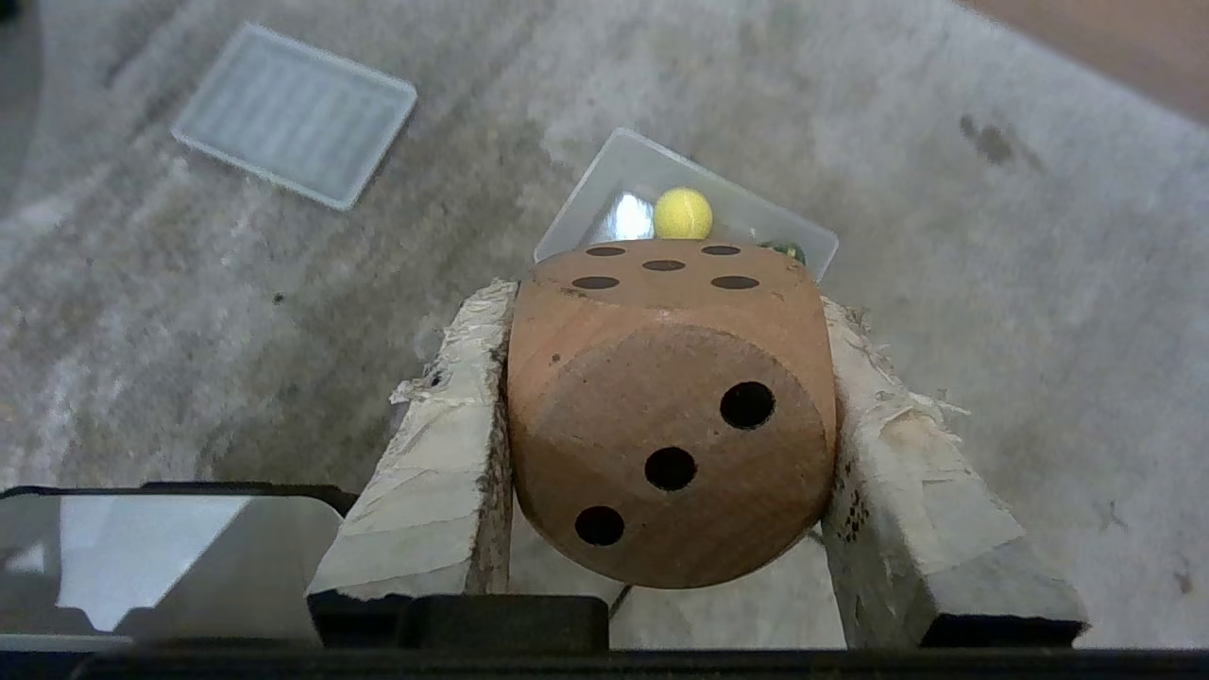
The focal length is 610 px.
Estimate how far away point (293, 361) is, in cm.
68.9
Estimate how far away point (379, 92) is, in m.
0.767
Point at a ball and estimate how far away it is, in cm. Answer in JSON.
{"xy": [682, 206], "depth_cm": 64.5}
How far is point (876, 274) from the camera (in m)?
0.680
